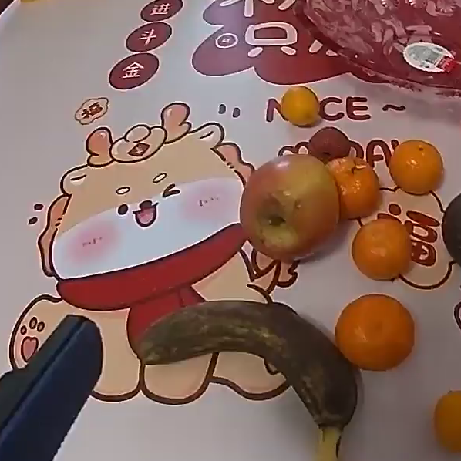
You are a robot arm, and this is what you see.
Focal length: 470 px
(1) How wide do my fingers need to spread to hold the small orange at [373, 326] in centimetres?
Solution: 4.5 centimetres
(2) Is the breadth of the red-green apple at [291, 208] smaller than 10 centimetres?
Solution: yes
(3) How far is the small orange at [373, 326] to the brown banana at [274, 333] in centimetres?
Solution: 5.5 centimetres
